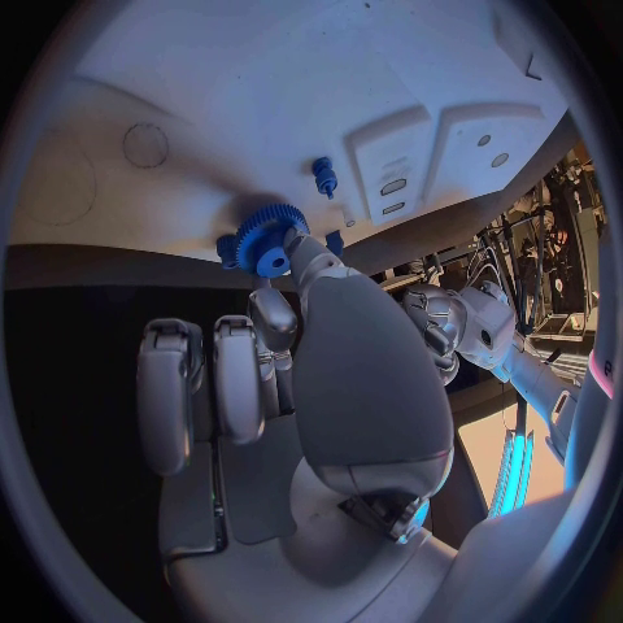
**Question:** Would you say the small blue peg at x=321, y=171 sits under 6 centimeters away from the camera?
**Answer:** nope

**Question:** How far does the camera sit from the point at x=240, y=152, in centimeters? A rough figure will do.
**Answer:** 7 centimeters

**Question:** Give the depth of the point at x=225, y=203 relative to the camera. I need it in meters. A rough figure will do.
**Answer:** 0.10 meters

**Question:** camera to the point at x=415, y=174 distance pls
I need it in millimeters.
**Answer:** 110 millimeters

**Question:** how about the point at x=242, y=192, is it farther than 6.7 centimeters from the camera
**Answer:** yep

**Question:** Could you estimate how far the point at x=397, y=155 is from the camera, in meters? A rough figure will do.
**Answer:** 0.09 meters

